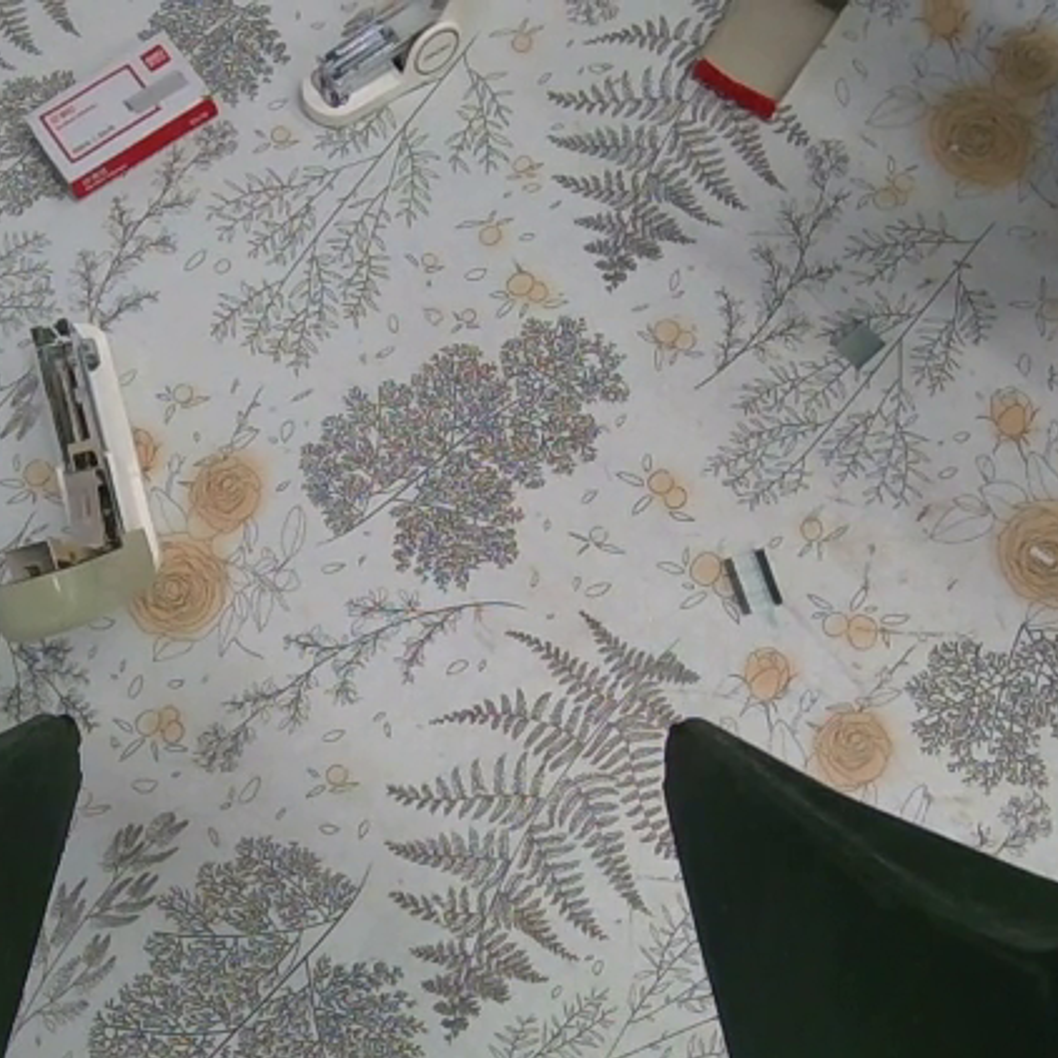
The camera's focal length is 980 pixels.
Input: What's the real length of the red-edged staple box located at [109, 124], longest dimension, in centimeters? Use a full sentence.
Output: Based on the photo, the length of the red-edged staple box located at [109, 124] is estimated at 6.7 cm.
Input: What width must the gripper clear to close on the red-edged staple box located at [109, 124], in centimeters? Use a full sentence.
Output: The red-edged staple box located at [109, 124] is roughly 4.0 cm across.
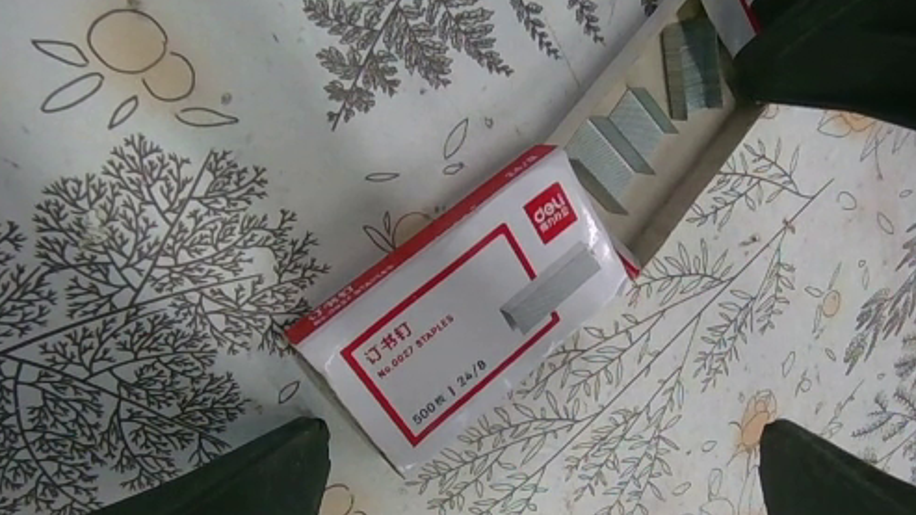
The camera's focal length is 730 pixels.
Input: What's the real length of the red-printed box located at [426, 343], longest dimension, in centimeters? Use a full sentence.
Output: Based on the photo, the length of the red-printed box located at [426, 343] is estimated at 6.6 cm.
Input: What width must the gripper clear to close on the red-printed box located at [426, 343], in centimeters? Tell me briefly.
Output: The red-printed box located at [426, 343] is roughly 3.9 cm across.
